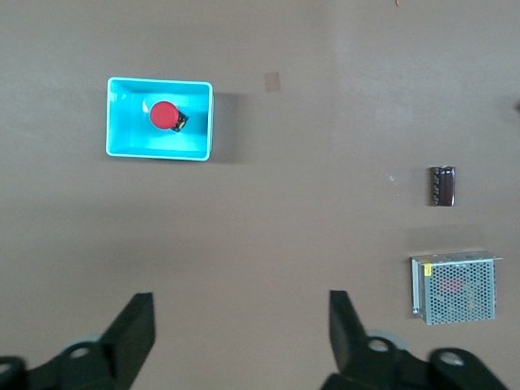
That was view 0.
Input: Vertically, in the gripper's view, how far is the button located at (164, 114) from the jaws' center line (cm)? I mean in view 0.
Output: 10.4 centimetres up
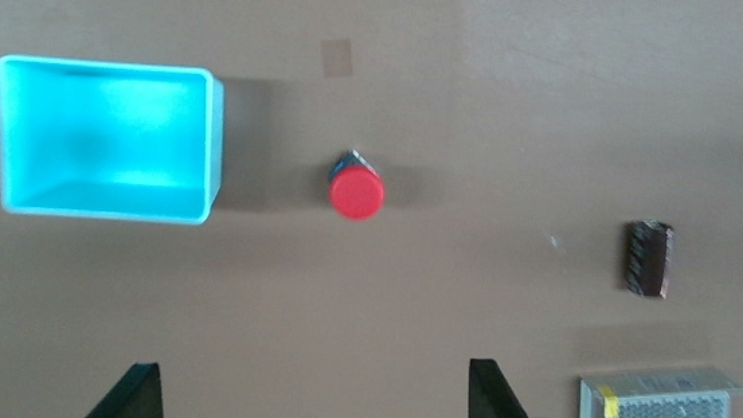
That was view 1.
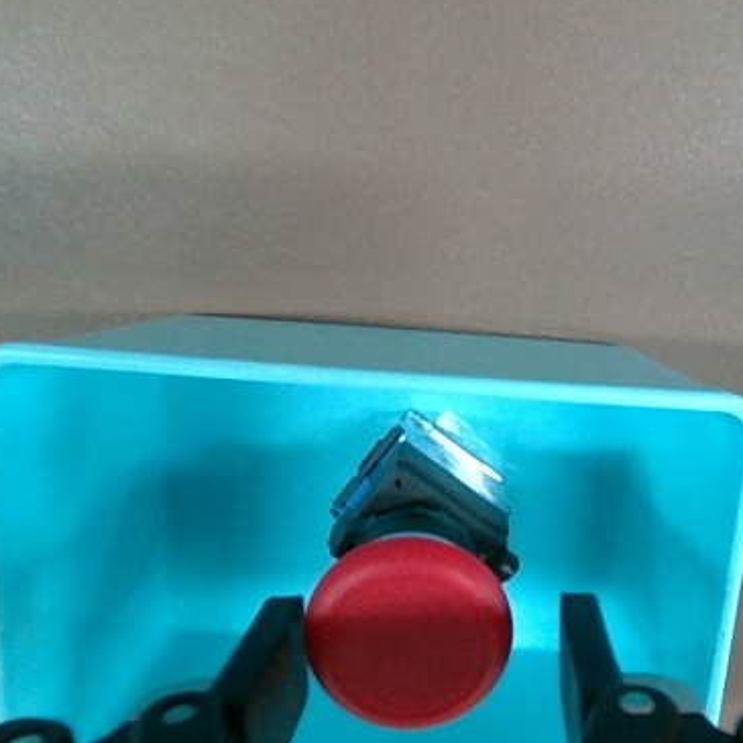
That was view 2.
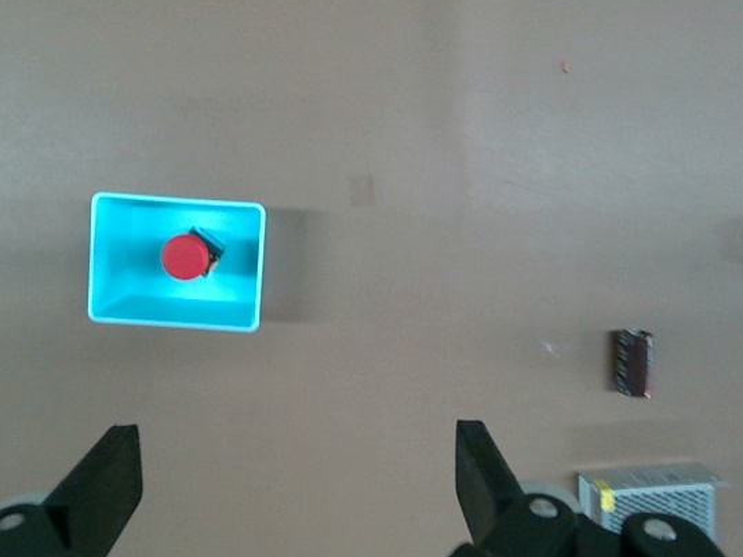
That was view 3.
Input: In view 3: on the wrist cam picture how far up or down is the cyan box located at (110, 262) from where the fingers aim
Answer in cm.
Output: 0.9 centimetres up
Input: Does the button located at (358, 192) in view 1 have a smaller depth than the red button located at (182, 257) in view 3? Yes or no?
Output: yes
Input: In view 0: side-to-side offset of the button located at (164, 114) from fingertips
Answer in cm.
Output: 12.9 centimetres to the left
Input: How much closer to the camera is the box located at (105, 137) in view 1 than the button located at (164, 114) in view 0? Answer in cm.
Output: 7.1 centimetres
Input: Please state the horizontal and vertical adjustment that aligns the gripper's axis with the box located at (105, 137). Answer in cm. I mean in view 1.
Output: 19.2 centimetres to the left; 7.1 centimetres up
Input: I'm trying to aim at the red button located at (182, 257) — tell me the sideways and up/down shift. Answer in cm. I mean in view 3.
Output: 11.6 centimetres to the left; 1.8 centimetres up
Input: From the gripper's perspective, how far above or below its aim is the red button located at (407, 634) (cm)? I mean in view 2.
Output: 1.1 centimetres up
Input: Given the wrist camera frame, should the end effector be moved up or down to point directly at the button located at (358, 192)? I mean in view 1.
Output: up
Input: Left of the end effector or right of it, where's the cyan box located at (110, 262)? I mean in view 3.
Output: left
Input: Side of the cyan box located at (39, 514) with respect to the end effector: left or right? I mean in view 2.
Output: left
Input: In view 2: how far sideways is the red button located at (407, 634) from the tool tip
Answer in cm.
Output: 0.3 centimetres to the left
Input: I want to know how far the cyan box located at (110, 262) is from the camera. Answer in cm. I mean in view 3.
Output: 47.6 centimetres
